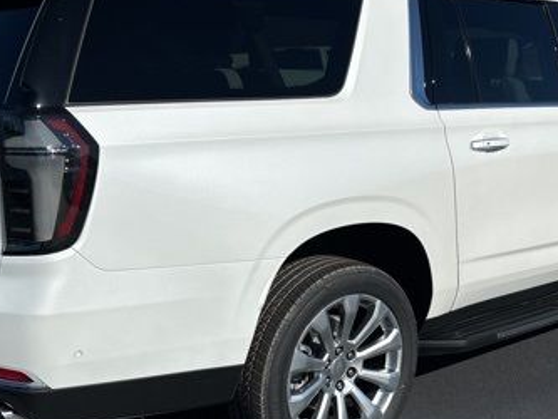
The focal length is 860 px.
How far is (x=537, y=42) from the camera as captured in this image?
424cm

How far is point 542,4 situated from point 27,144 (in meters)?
2.84

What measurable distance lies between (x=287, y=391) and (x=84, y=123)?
119cm

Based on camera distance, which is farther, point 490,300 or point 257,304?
point 490,300

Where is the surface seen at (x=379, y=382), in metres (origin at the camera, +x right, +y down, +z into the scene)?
(0.40, 0.69, 3.42)

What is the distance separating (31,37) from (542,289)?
264 cm

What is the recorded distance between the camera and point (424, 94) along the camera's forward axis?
11.5 feet

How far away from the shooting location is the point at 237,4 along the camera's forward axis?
308cm

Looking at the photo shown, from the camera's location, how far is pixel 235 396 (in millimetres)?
3058

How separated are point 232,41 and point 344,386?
1373 mm

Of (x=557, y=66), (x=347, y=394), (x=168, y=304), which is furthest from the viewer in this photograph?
(x=557, y=66)

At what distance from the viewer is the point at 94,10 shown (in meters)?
2.77

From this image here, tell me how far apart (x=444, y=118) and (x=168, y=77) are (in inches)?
49.4

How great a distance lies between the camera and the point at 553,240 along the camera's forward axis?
13.3 ft

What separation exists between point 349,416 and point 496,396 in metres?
0.98

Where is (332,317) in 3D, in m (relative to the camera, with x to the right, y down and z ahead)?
(0.20, 0.41, 3.24)

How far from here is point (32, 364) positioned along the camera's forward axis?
2617mm

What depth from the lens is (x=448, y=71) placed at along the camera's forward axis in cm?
366

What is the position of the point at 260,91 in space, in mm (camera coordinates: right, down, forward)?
(-63, -414, 3037)

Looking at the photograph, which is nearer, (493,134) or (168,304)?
(168,304)

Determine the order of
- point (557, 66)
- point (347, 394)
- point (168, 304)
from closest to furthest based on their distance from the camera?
1. point (168, 304)
2. point (347, 394)
3. point (557, 66)

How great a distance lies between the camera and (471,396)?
13.3ft
